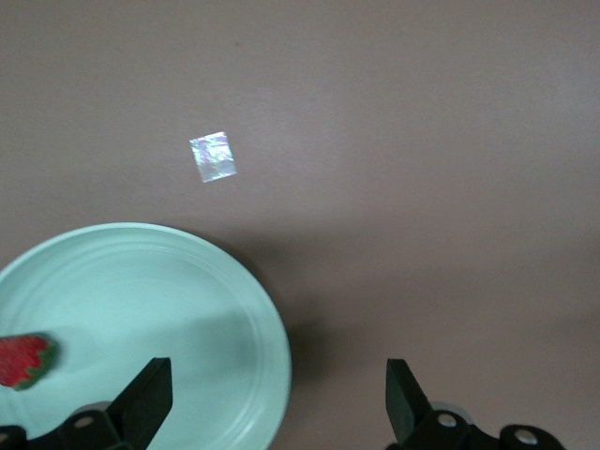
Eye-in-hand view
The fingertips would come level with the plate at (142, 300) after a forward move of 8.2 cm.
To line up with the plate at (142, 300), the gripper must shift left.
